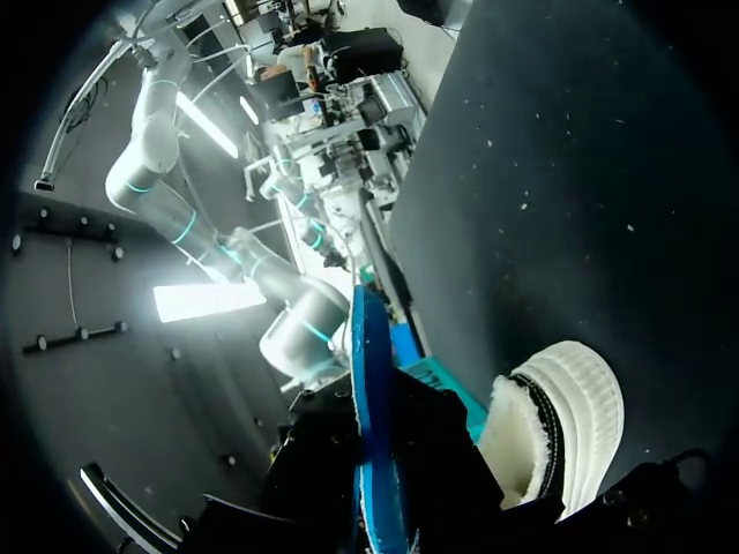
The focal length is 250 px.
Is point (x=222, y=375) more distant from the camera than 1 m? Answer: Yep
Depth reading at point (x=515, y=109)? Tell me briefly. Answer: Depth: 0.08 m.
Determine the distance from point (x=515, y=109) to point (x=282, y=360). Tell me briefly. Answer: Somewhere around 0.42 m.
Point (x=223, y=257): less than 0.9 m from camera? Answer: Yep
